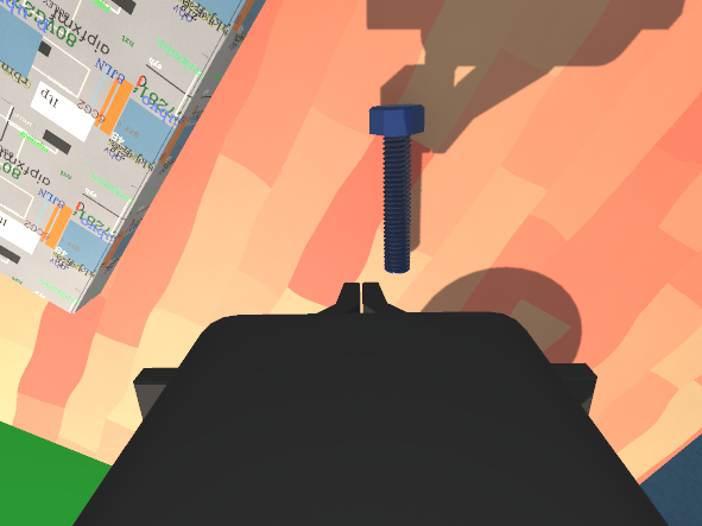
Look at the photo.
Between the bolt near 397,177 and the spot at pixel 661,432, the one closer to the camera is the bolt near 397,177.
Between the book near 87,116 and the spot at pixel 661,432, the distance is 31.7 centimetres.
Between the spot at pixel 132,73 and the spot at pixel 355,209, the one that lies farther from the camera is the spot at pixel 355,209.
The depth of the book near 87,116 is 16.0 centimetres.
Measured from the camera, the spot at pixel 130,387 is 23.8 centimetres away.
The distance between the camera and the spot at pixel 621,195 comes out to 18.4 centimetres.
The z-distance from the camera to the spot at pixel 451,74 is 16.9 centimetres.
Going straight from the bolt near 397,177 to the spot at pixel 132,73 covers 10.4 centimetres.
